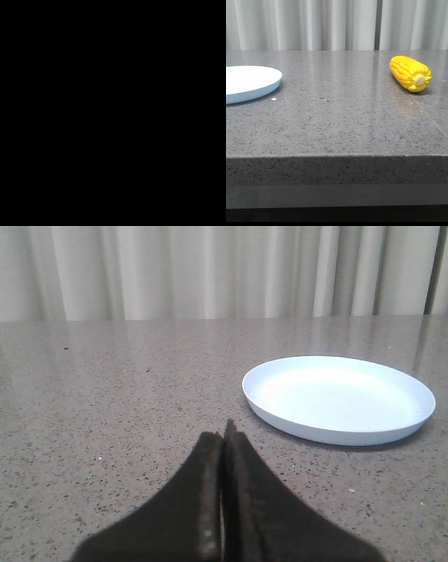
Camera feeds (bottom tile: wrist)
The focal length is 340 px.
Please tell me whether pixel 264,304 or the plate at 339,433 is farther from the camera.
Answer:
Pixel 264,304
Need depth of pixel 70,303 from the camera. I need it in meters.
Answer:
About 0.729m
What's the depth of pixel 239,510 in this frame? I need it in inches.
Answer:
About 3.0in
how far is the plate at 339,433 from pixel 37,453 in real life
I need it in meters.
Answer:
About 0.246m
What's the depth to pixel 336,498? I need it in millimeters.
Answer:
About 230mm
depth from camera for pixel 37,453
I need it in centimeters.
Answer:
About 28.3cm
